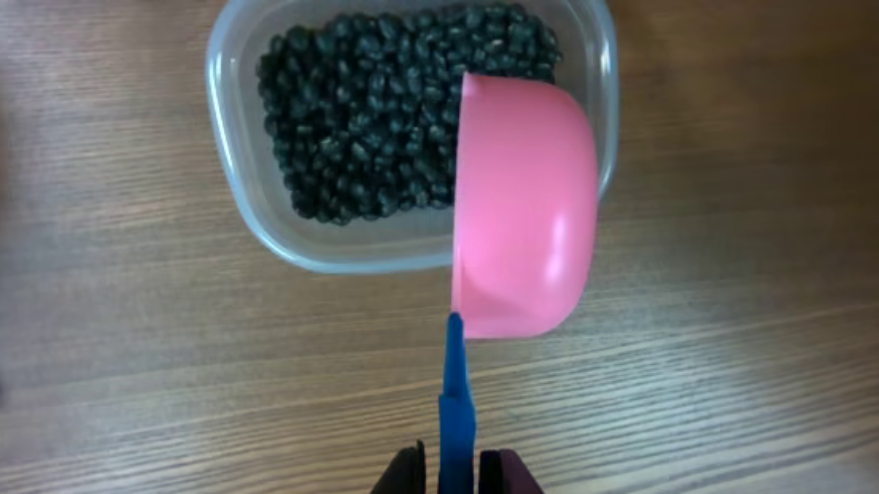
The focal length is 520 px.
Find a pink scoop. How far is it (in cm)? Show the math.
Location: (526, 148)
Opposite edges: (521, 336), (530, 82)
Size in the image = sqrt((530 - 521)^2 + (336 - 82)^2) = 254 px
True size: about 7.7 cm
Depth = focal length * true size / size in the image = 520 * 7.7 / 254 = 15.8 cm
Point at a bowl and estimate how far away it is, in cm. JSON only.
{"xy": [315, 251], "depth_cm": 21.5}
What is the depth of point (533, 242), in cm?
14.6
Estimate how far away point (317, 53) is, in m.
0.222
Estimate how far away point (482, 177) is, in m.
0.146
